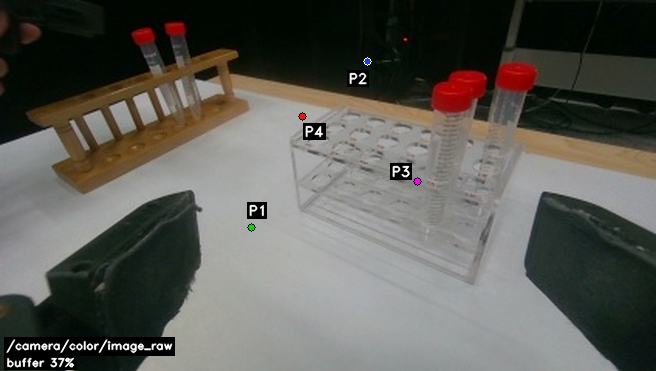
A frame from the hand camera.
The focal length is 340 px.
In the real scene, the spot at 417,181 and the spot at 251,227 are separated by 15.0 cm, point to point.
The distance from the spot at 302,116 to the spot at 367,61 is 119.9 cm.
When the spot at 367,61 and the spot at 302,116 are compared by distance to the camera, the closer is the spot at 302,116.
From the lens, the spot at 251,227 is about 29.0 cm away.
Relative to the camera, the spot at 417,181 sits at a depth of 21.3 cm.
